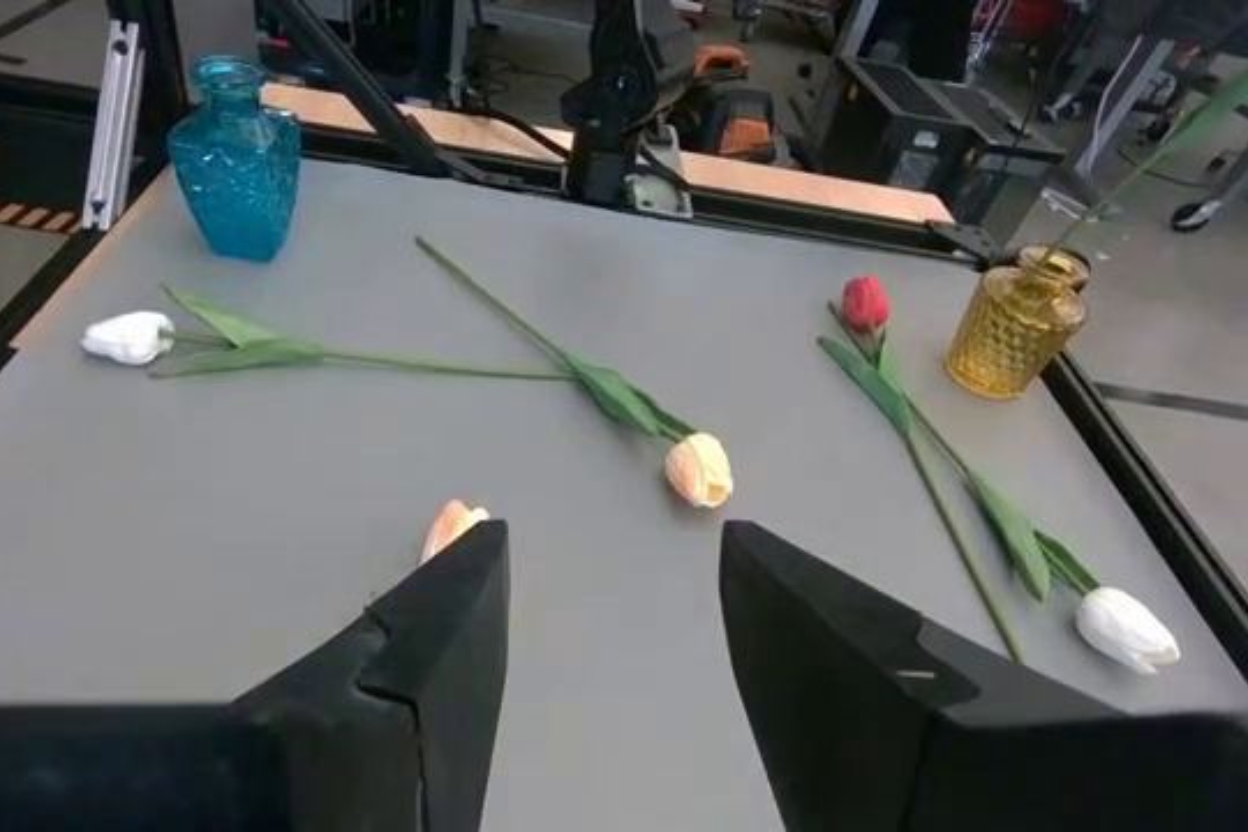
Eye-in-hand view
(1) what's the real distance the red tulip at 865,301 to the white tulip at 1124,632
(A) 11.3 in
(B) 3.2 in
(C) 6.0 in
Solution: A
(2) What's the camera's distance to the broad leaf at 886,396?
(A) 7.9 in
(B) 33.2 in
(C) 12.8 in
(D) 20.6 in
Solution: D
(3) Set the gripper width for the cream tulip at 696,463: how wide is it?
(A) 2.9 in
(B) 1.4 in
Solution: B
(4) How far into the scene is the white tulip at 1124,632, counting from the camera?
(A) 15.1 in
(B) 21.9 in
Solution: A
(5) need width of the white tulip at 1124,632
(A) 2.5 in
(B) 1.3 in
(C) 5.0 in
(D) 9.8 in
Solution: B
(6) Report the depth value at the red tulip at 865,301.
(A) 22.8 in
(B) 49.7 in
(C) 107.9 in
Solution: A
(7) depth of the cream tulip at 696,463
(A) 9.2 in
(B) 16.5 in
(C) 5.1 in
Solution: B
